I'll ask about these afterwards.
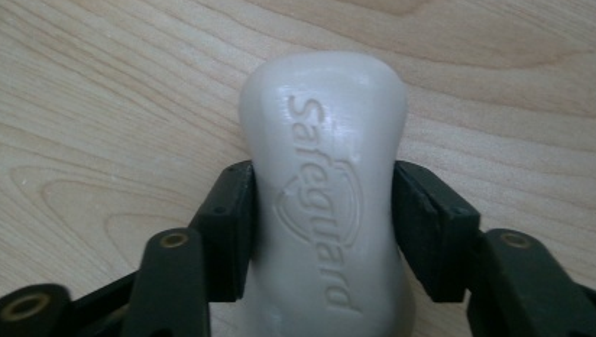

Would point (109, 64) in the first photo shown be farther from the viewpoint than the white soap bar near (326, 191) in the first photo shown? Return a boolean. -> True
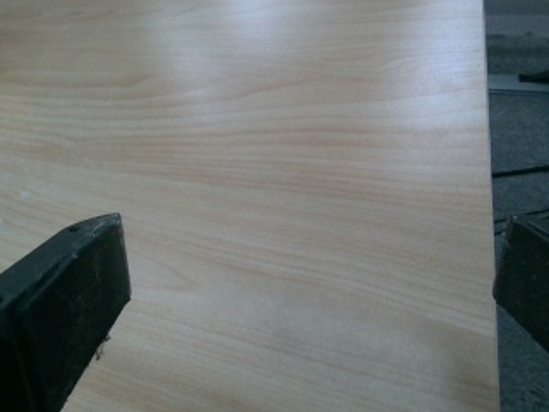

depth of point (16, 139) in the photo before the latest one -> 125 millimeters
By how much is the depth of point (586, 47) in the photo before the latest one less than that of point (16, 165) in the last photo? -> 98 millimeters
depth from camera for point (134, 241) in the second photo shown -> 157 millimeters
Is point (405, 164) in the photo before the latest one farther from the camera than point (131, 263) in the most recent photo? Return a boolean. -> False
